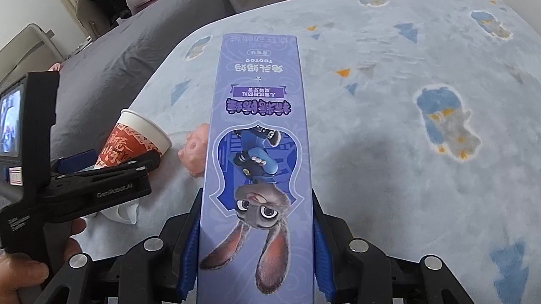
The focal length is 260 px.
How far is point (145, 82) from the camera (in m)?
0.76
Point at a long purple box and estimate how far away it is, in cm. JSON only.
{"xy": [255, 288], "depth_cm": 8.3}
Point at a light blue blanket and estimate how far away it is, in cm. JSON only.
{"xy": [447, 119], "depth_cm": 17.6}
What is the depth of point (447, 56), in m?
0.22
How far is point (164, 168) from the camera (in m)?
0.28
